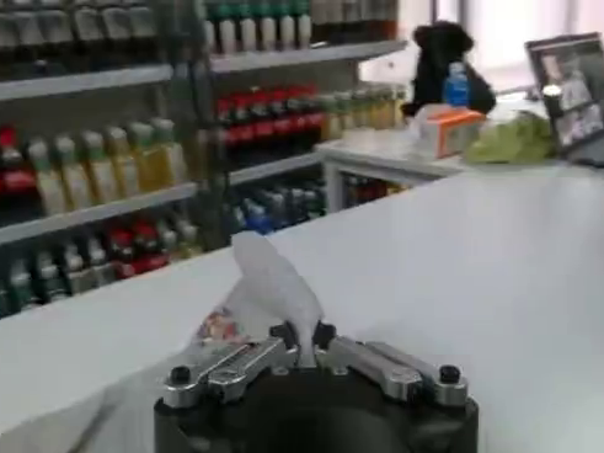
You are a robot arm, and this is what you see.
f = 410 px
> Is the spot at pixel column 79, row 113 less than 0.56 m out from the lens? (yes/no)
No.
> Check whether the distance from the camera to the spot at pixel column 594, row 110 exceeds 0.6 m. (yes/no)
Yes.
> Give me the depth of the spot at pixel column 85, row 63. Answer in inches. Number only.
43.7
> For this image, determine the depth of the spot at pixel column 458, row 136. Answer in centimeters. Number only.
99.1
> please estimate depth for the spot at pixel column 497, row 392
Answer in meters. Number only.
0.299
